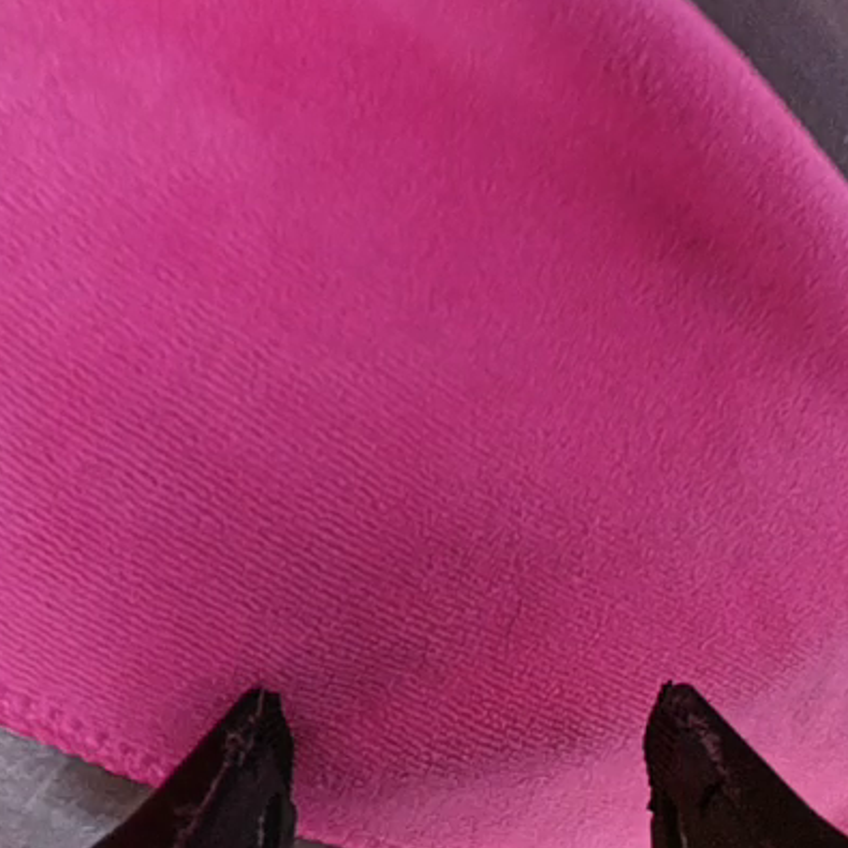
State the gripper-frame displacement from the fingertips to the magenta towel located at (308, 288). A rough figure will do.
2 cm left, 6 cm up and 3 cm forward.
